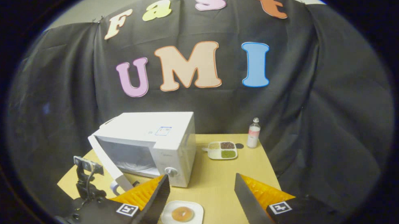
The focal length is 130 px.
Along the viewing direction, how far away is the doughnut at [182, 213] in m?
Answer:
0.298 meters
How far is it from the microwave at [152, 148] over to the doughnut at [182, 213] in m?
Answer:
0.284 meters
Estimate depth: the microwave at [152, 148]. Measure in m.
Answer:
0.359 meters
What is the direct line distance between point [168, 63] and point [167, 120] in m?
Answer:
0.387 meters
